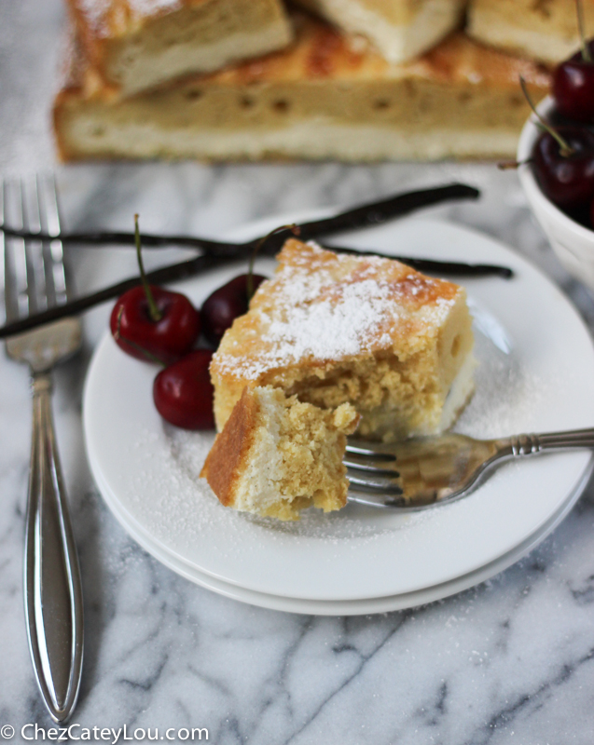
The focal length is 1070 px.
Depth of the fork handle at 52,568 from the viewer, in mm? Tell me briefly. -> About 291 millimetres.
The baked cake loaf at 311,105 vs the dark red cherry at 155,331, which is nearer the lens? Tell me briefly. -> Closer: the dark red cherry
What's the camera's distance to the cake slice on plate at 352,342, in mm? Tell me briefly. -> 295 millimetres, roughly.
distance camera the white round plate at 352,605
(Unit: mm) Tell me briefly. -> Depth: 276 millimetres.
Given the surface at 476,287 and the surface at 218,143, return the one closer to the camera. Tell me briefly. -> The surface at 476,287 is closer to the camera.
